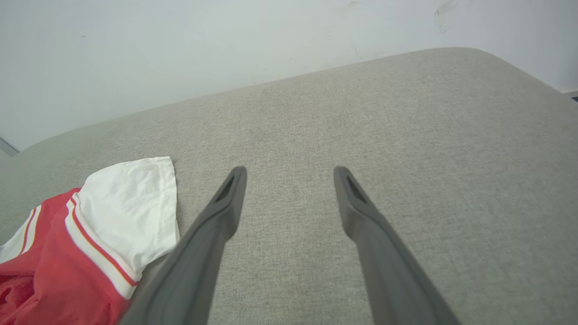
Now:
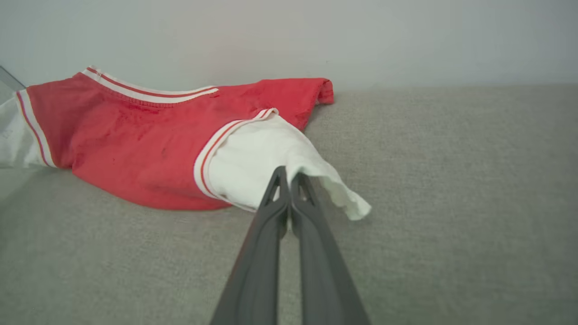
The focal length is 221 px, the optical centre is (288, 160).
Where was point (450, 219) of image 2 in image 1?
[326, 109]
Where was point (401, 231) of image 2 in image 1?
[304, 118]
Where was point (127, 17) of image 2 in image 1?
[114, 53]
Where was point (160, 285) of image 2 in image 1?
[182, 168]
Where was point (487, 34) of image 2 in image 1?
[363, 36]
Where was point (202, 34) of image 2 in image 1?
[176, 59]
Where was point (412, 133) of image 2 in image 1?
[312, 85]
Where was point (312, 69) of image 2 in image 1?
[259, 75]
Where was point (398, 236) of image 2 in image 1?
[302, 120]
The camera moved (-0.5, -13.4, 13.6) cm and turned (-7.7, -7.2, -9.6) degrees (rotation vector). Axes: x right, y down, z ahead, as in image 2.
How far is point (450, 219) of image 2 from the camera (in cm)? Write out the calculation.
In image 1: (326, 109)
Lens distortion: small
Corrected for the turn = (326, 109) rotated by (7.7, 7.2, 9.6) degrees = (369, 84)
Parallax in y = 84 − 219 = -135 px
Pixels from centre = 84 − 160 = -76 px
Depth = (focal length × move down − pixels from centre × move ahead) ÷ parallax = (221 × (-13.4) − (-76) × 13.6) ÷ (-135) = (-2961.4 − (-1033.6)) ÷ (-135) = -1927.8 ÷ (-135) = 14.3 cm
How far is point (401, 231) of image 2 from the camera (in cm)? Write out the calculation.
In image 1: (304, 118)
Lens distortion: small
Corrected for the turn = (304, 118) rotated by (7.7, 7.2, 9.6) degrees = (343, 91)
Parallax in y = 91 − 231 = -140 px
Pixels from centre = 91 − 160 = -69 px
Depth = (focal length × move down − pixels from centre × move ahead) ÷ parallax = (221 × (-13.4) − (-69) × 13.6) ÷ (-140) = (-2961.4 − (-938.4)) ÷ (-140) = -2023 ÷ (-140) = 14.4 cm
